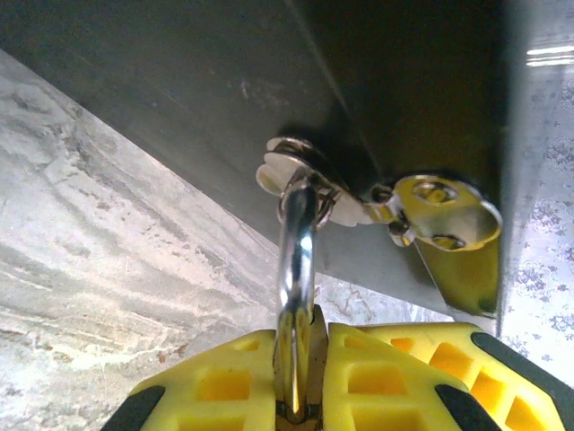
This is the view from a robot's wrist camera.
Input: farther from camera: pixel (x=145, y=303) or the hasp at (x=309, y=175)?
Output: Pixel (x=145, y=303)
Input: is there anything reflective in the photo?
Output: yes, there is
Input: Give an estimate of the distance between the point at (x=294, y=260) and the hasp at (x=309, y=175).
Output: 0.016 m
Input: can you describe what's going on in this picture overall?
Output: a yellow gripper is close up against a shiny metal bar that runs up to a metal latch on a dark, smooth panel. a pale, streaky surface fills the left side, and there's a speckled surface on the right.
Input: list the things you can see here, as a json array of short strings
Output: ["yellow gripper fingers", "shiny metal bar", "metal latch", "dark smooth panel", "pale streaky surface", "speckled surface"]
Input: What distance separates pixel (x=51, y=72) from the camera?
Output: 0.070 m
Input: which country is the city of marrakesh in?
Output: marrakesh is in morocco.
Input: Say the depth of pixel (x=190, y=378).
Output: 0.068 m
